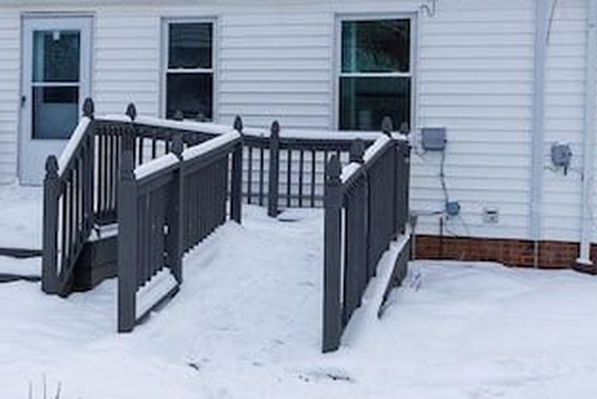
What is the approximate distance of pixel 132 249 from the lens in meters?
5.69

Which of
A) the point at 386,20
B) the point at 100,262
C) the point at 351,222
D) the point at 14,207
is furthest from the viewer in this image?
the point at 386,20

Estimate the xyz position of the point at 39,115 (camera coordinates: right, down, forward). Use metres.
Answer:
(-3.23, -1.04, 10.87)

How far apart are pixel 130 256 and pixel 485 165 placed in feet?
17.4

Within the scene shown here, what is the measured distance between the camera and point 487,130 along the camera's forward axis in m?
9.92

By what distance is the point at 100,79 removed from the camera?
10641 mm

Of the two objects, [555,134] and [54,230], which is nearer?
[54,230]

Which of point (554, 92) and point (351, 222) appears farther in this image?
point (554, 92)

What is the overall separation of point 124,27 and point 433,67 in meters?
3.64

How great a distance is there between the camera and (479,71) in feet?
32.5

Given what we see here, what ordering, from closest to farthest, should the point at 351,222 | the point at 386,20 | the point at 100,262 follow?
the point at 351,222
the point at 100,262
the point at 386,20

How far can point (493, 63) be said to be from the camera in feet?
32.3

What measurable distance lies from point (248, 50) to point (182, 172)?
4.15 meters

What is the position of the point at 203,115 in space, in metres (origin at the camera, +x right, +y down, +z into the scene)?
(-1.10, -0.96, 10.27)

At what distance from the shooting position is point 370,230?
6.76 metres

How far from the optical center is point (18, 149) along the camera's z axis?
424 inches

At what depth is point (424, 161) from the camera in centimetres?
1011

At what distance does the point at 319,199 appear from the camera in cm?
997

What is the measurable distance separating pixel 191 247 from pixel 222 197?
89 cm

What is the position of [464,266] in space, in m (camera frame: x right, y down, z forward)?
(1.70, 0.68, 9.72)

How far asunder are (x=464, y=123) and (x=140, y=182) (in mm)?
5172

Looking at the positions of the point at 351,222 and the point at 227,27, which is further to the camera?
the point at 227,27

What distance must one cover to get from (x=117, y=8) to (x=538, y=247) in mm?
5467
